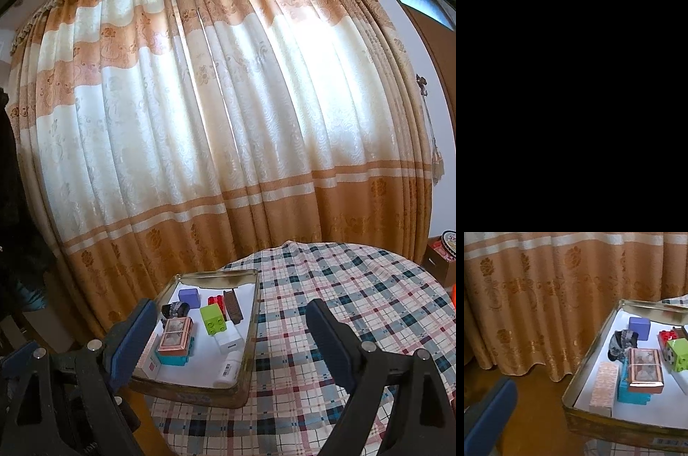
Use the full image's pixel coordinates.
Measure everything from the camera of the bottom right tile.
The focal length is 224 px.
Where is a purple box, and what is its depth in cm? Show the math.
Pixel: (640, 326)
Opposite edges: (627, 327), (649, 330)
Span in pixels = √((649 − 627)² + (330 − 327)²) = 22 px
Real span ≈ 4.1 cm
Distance from the camera = focal length × real span / span in pixels = 224 × 4.1 / 22 = 41.7 cm
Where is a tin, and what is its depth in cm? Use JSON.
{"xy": [640, 433], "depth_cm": 21.3}
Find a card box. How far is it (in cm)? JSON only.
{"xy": [645, 369], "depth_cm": 27.5}
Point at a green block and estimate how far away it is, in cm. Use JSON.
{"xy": [682, 355], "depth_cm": 29.5}
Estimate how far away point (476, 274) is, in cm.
84.4
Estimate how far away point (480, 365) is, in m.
1.13
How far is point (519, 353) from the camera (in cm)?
105.8
